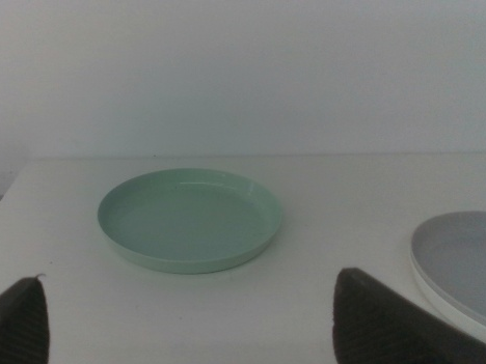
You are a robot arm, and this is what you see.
1. Which way is the grey bowl located at (472, 248), left or right of the gripper jaws?
[A] left
[B] right
[B]
2. For alignment with the white bowl located at (452, 304), what lateral step should the arm take?
[A] right by 0.195 m
[B] left by 0.195 m
[A]
3. The white bowl located at (452, 304) is how far from the camera?
[A] 0.701 m
[B] 1.442 m
[C] 0.341 m
[C]
